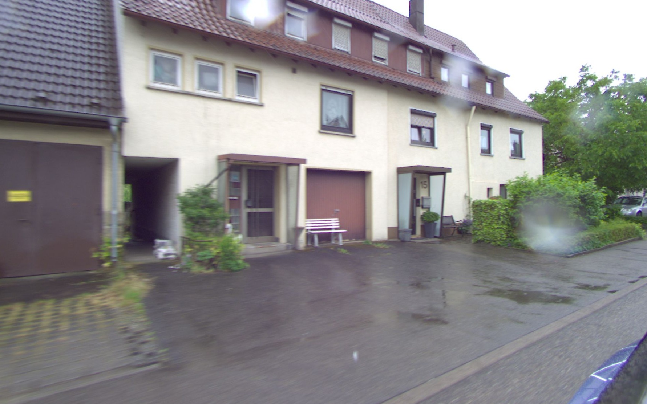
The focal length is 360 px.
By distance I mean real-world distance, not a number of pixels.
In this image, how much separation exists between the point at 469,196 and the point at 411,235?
4311 millimetres

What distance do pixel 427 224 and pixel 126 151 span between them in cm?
956

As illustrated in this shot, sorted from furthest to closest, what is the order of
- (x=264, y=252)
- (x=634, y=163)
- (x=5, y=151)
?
1. (x=634, y=163)
2. (x=264, y=252)
3. (x=5, y=151)

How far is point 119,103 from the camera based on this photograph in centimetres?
759

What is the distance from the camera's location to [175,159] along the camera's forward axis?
879 cm

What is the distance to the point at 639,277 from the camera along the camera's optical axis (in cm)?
720

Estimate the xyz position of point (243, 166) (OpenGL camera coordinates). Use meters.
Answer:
(-2.11, 0.91, -9.49)

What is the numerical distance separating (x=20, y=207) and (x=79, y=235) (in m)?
1.11

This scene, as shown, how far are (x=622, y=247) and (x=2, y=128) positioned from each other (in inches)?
666

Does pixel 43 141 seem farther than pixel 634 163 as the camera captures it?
No

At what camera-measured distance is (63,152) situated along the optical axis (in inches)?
282

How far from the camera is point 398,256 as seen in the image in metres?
9.10

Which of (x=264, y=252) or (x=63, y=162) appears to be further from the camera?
(x=264, y=252)

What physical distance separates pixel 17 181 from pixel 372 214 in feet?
29.5

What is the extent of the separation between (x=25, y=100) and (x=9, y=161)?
1.17 m

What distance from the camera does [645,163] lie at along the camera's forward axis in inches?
732

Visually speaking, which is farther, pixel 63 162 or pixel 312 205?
pixel 312 205

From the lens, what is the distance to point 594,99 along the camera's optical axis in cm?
2254

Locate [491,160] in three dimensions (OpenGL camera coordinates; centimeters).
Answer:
(705, 165, -1532)

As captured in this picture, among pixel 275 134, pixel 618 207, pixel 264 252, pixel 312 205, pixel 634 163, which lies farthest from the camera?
pixel 618 207

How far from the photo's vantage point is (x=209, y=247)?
767 centimetres

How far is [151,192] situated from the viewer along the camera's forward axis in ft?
38.7

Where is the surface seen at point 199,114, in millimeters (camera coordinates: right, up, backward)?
(-3009, 2042, -8618)
